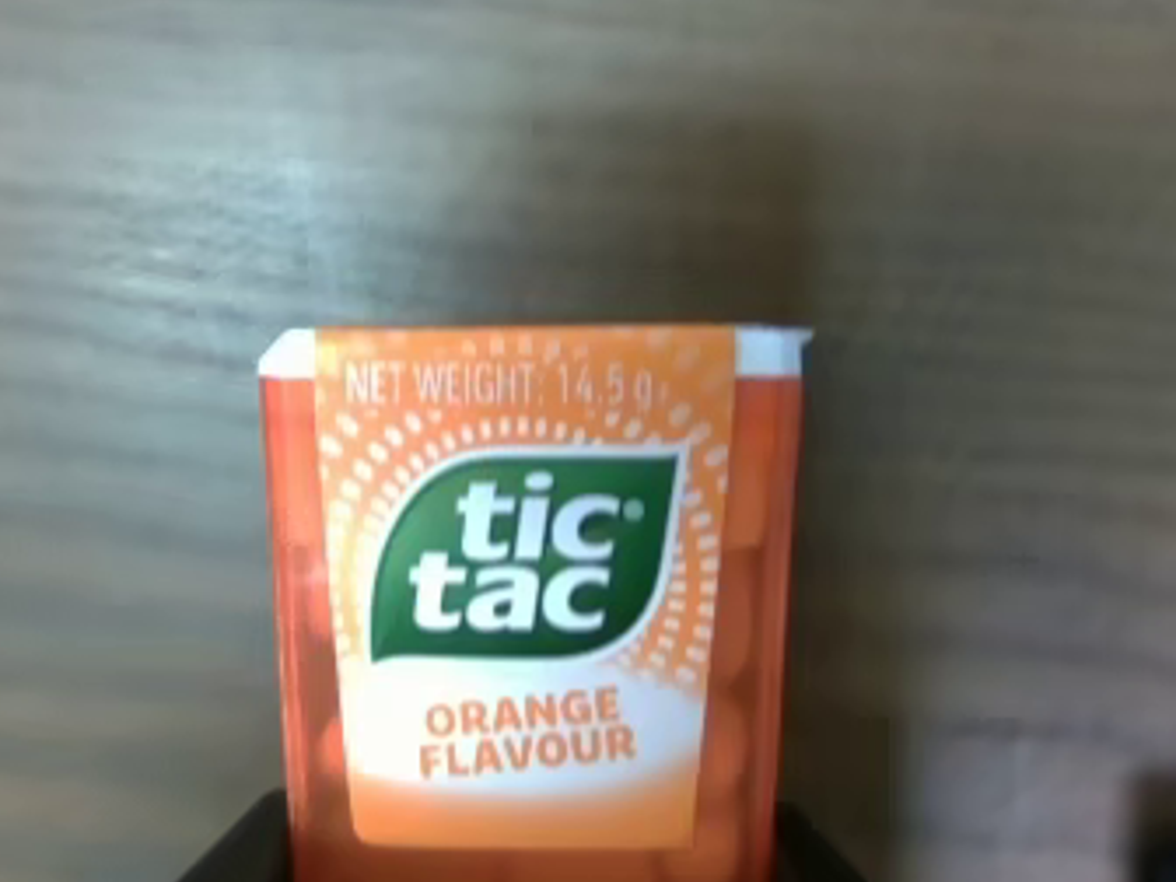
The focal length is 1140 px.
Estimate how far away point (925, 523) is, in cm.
10.9
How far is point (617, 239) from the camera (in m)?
0.106
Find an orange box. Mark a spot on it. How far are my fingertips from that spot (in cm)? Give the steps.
Where the fingertips would meet: pixel (510, 874), depth ≈ 9.6 cm
Orange box: pixel (526, 474), depth ≈ 7.4 cm
Ahead = object depth - fingertip depth = 7.4 - 9.6 = -2.2 cm
Right of the fingertips ≈ 0.1 cm
Down from the fingertips ≈ -3.4 cm
Total distance = sqrt(ahead^2 + right^2 + down^2) = sqrt((-2.2)^2 + 0.1^2 + (-3.4)^2) = 4.1 cm
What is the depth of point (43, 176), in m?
0.106
